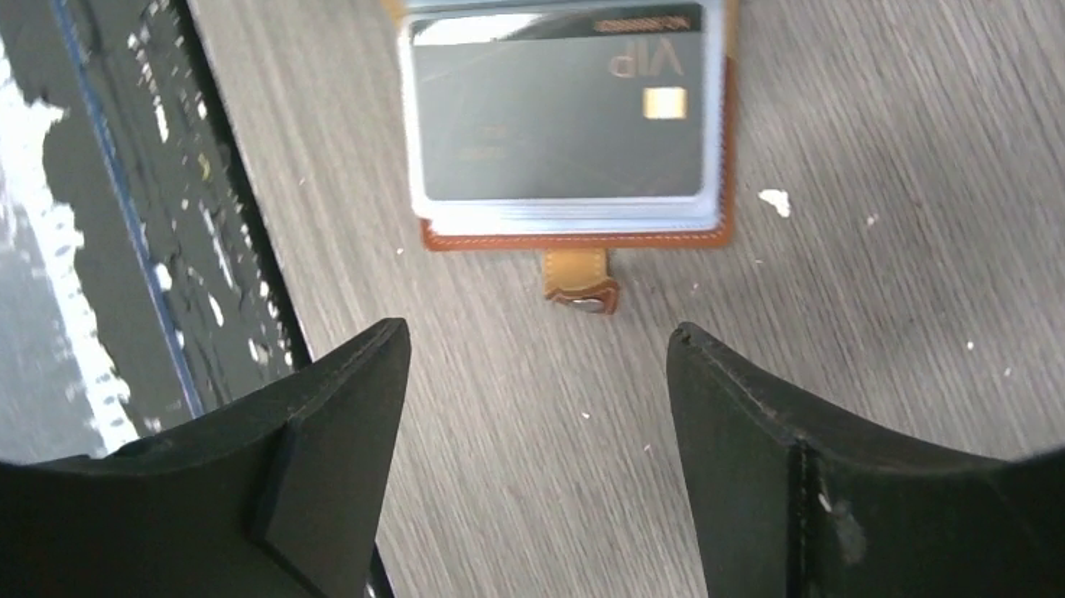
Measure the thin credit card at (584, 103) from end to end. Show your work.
True size ≈ 8.6 cm
Endpoints: (416, 110), (701, 99)
Apparent size = √((701 − 416)² + (110 − 99)²) = 285 px
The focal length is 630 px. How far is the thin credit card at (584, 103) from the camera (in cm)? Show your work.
Distance from the camera = focal length × true size ÷ apparent size = 630 × 8.6 ÷ 285 = 19.0 cm
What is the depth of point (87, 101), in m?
0.287
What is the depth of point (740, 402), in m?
0.094
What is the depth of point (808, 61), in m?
0.186
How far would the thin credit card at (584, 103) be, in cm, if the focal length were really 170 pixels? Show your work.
Distance from the camera = focal length × true size ÷ apparent size = 170 × 8.6 ÷ 285 = 5.1 cm
